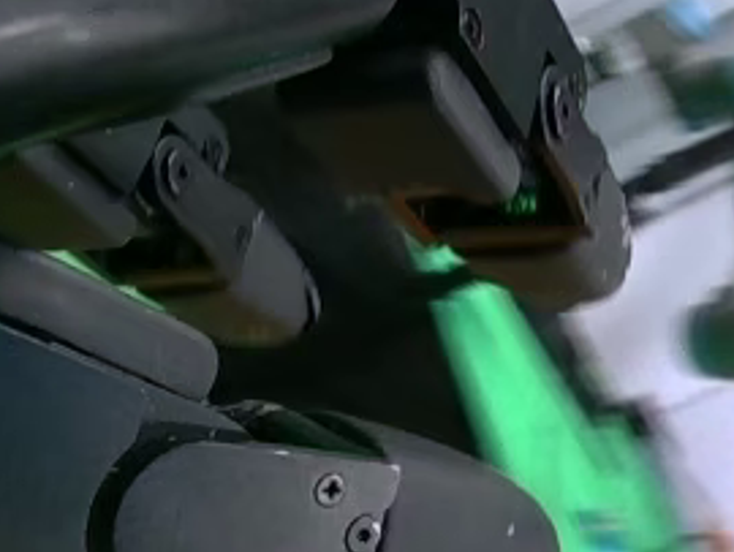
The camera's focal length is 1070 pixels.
<question>does the camera sit more than 19 centimetres from pixel <120, 357></question>
<answer>no</answer>
<question>Which of pixel <680, 289> and pixel <645, 104> is the camera farther from? Reply in plain English.</question>
<answer>I think pixel <680, 289>.</answer>
<question>What depth does the camera see pixel <477, 112> at in centimetres? Reply in plain English.</question>
<answer>Roughly 12.1 centimetres.</answer>
<question>Pixel <645, 104> and pixel <120, 357>: distance in centimetres? Reply in plain English.</question>
<answer>About 162.1 centimetres apart.</answer>
<question>What is the depth value of pixel <313, 479> in centimetres? Reply in plain English.</question>
<answer>9.8 centimetres or so.</answer>
<question>Compute the depth of pixel <523, 31> in camera coordinates. (in centimetres) Reply in plain English.</question>
<answer>I'd say 12.7 centimetres.</answer>
